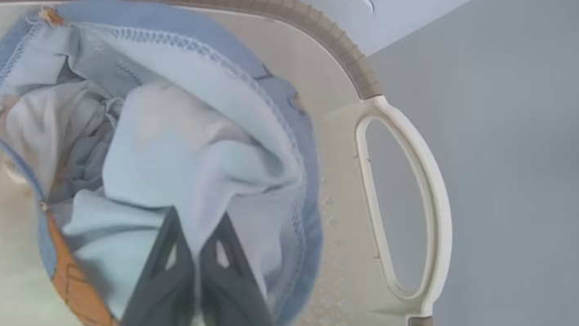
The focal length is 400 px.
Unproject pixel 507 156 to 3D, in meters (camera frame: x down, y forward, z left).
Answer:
(-0.008, 0.512, -0.246)

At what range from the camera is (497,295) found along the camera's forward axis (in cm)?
46.3

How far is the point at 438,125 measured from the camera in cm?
46.9

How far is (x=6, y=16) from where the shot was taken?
13.9 cm

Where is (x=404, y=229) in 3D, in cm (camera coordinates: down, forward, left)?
(6.5, 42.5, -11.0)

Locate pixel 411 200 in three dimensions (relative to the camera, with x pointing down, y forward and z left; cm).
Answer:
(3.9, 44.5, -12.2)

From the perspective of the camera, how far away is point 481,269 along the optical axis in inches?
18.07

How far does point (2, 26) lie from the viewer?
0.142 meters

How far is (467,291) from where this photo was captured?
446 millimetres

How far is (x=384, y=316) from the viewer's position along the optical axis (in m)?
0.221

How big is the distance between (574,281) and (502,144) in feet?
0.559

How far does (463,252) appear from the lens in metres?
0.449

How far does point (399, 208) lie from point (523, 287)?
0.558 feet

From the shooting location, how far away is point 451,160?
46.7 cm
